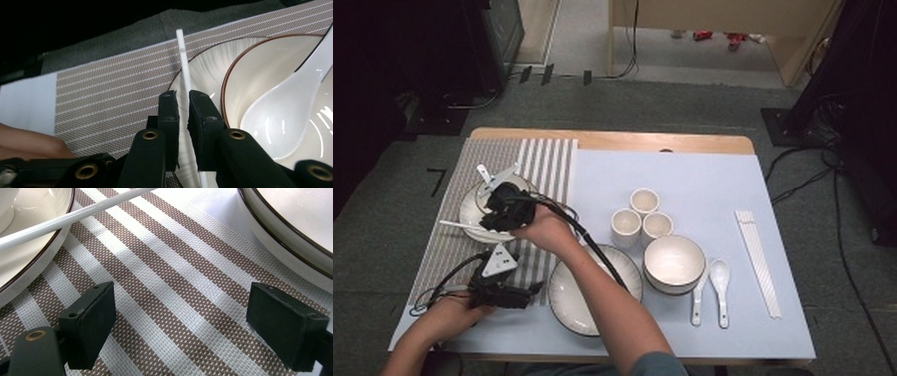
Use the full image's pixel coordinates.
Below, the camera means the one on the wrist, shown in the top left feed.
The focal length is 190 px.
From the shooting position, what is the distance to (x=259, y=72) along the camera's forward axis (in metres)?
0.152

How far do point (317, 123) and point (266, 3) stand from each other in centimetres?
123.5

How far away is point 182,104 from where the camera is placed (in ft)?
0.574

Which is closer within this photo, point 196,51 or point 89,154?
point 89,154

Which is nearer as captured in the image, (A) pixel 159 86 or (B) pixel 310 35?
(B) pixel 310 35

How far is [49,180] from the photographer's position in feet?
0.279

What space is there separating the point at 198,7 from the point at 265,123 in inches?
42.94

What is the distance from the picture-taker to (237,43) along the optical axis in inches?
7.64

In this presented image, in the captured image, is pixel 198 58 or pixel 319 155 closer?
pixel 319 155

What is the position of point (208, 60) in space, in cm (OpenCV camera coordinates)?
(4.4, -3.5, 19.4)

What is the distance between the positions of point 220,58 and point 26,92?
245 mm

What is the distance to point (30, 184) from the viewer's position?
83mm

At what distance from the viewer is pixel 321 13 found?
0.776 ft

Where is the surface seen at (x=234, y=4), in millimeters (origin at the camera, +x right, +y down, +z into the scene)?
(409, -537, 1107)

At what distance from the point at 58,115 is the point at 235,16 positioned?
1148mm

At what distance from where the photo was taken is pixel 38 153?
12.1 cm

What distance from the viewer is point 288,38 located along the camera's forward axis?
0.439ft
